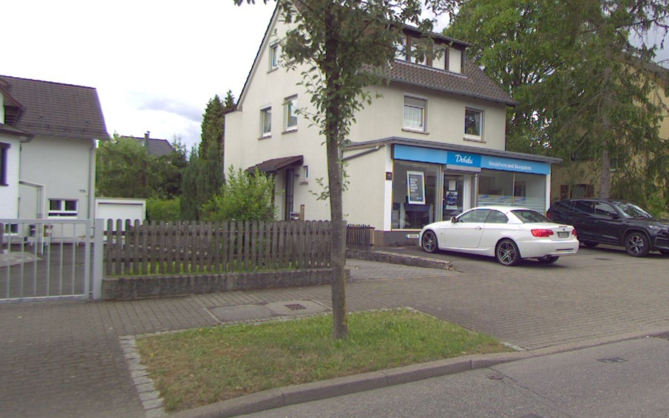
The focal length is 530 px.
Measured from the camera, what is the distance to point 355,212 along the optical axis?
56.0 ft

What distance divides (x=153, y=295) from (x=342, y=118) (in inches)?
168

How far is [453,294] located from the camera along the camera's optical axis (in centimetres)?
869

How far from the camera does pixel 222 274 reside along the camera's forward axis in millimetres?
8559

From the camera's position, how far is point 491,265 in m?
12.1

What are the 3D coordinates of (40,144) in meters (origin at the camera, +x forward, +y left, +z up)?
(31.26, 16.92, 3.61)

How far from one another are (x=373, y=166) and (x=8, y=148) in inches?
424

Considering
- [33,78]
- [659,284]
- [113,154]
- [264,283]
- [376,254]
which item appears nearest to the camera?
[264,283]

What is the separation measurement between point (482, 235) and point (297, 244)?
5.82 metres

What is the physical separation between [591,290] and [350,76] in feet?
20.9

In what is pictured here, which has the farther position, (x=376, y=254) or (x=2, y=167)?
(x=2, y=167)

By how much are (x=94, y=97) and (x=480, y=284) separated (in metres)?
33.0

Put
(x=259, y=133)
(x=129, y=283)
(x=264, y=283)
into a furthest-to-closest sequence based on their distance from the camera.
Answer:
(x=259, y=133), (x=264, y=283), (x=129, y=283)

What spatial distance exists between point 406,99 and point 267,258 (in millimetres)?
11559

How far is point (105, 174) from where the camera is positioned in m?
43.8

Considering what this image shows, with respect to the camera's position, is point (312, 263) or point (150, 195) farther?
point (150, 195)

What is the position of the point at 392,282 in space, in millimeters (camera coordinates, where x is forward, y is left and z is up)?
(9386, -1044, -1266)

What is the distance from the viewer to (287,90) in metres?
20.9

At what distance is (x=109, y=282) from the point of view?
25.8 ft

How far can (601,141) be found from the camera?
866 inches

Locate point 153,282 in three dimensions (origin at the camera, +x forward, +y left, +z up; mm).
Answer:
(8111, 2728, -1070)

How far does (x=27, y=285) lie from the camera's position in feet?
30.1

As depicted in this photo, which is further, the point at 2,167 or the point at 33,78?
the point at 33,78
